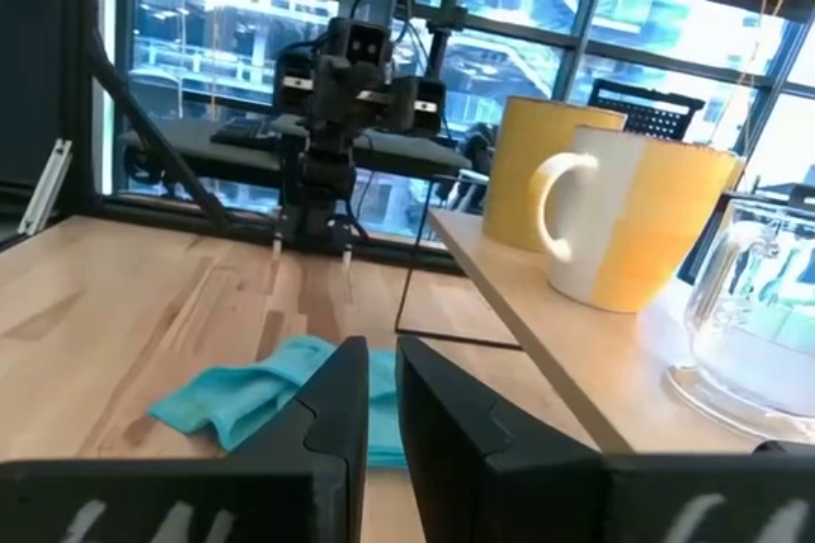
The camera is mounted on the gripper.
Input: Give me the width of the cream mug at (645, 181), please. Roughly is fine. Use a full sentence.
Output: Side to side, the width of the cream mug at (645, 181) is about 100 millimetres.
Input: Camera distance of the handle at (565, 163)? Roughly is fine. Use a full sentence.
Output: The scene depth at the handle at (565, 163) is 273 millimetres.
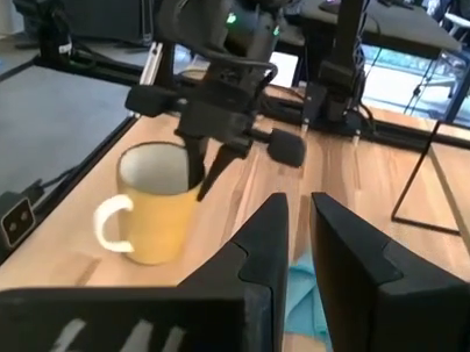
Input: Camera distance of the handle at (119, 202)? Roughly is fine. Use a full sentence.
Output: The scene depth at the handle at (119, 202) is 376 millimetres.
